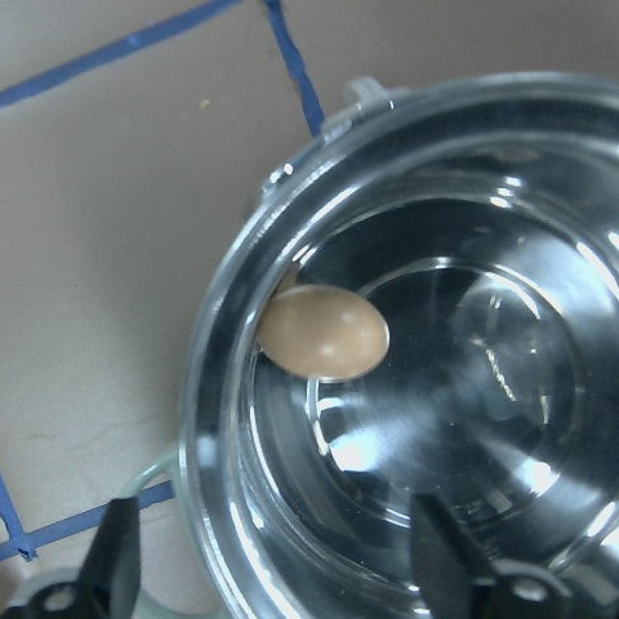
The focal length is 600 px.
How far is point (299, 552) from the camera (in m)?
0.258
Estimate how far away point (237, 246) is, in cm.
20.8
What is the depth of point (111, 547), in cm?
12.7
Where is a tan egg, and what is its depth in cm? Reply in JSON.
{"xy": [320, 332], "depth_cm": 25.9}
